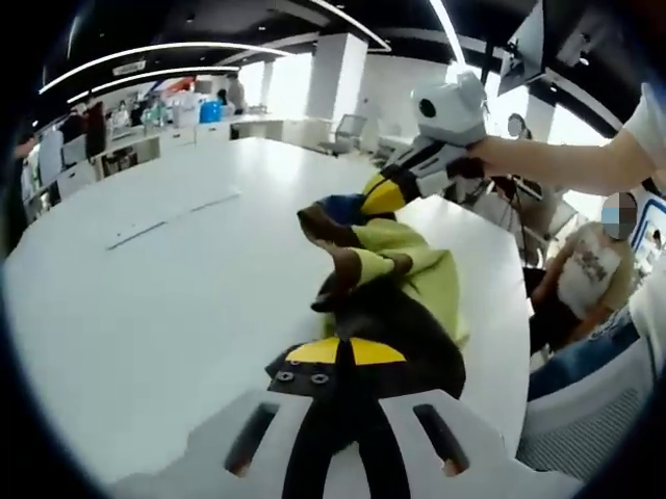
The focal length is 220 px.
1. Looking at this photo, what's the depth of the surface at (303,308)? Measure in centimeters.
~21.8 centimetres
2. Guess how far the surface at (204,175) is from the lens. Measure in centimeters.
~47.4 centimetres
3. Straight-line distance, the surface at (300,366) to the surface at (255,337)? Measure in centimeters.
~11.9 centimetres
4. How long would a straight line from the surface at (303,308) to the surface at (188,131) be? Measure in centimeters.
~227.7 centimetres
5. Depth to the surface at (359,355), please. Measure in centimeters.
~9.5 centimetres
6. What is the direct line distance between the surface at (359,355) and the surface at (437,239)? Measure in centimeters.
~34.3 centimetres
7. Which object has the greater depth, the surface at (188,131) or the surface at (300,366)?
the surface at (188,131)
